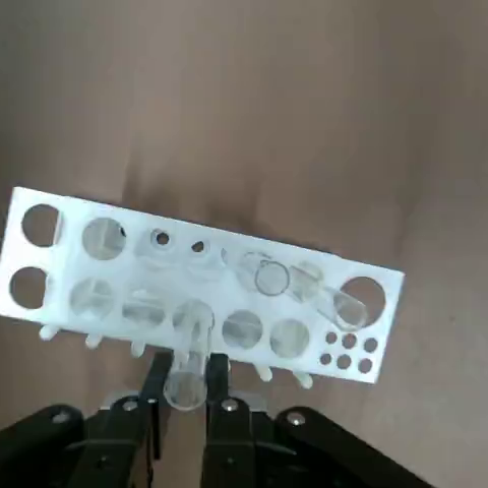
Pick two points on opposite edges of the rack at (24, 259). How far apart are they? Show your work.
True size ≈ 21.7 cm
Opposite edges: (1, 256), (387, 336)
Size in the image = sqrt((387 - 1)^2 + (336 - 256)^2) = 394 px
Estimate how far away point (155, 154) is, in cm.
29.8
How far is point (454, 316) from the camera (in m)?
0.33
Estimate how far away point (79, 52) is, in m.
0.29
